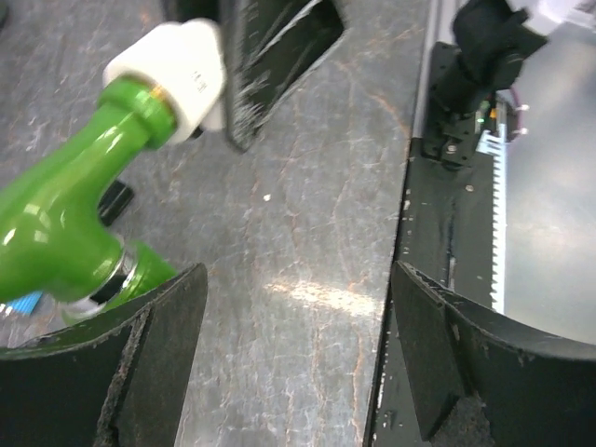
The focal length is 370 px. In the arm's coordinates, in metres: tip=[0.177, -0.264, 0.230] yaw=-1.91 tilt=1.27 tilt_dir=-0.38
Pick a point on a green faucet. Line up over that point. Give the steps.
Green faucet: at (56, 234)
Spot straight below the gripper: (271, 328)
Error right in the picture ≈ -0.076 m
Error up in the picture ≈ -0.001 m
Picture right, in the arm's axes = (cos(yaw), sin(yaw)) = (cos(-1.91), sin(-1.91)) = (-0.333, -0.943)
Picture up, in the arm's axes = (-sin(yaw), cos(yaw)) = (0.943, -0.333)
Move = error right · picture right + error up · picture up = -0.076 · (-0.333, -0.943) + (-0.001) · (0.943, -0.333) = (0.024, 0.072) m
New position = tip + move = (0.177, -0.264) + (0.024, 0.072) = (0.201, -0.192) m
Length of the move = √(0.024² + 0.072²) = 0.076 m
Lined up to begin with (within 0.02 m)? 0.076 ≥ 0.02, so no
